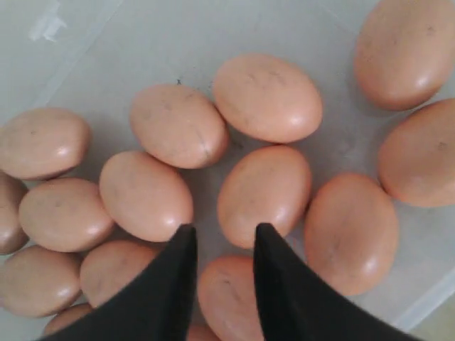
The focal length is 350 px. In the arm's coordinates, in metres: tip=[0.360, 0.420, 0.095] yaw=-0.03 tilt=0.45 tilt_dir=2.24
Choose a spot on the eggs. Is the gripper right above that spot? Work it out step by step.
Eggs: pixel (266, 96)
Spot straight below the gripper: (251, 223)
Gap right in the picture ≈ 0.005 m
Gap up in the picture ≈ 0.059 m
Picture right, in the arm's axes = (cos(yaw), sin(yaw)) = (cos(-0.03), sin(-0.03)) = (1.000, -0.030)
Picture up, in the arm's axes = (-sin(yaw), cos(yaw)) = (0.030, 1.000)
Move = gap right × picture right + gap up × picture up = 0.005 × (1.000, -0.030) + 0.059 × (0.030, 1.000) = (0.007, 0.059) m
Goal = tip + move = (0.360, 0.420) + (0.007, 0.059) = (0.367, 0.479) m
Length of the move = √(0.007² + 0.059²) = 0.059 m
Lined up (within 0.02 m)? 0.059 ≥ 0.02, so no
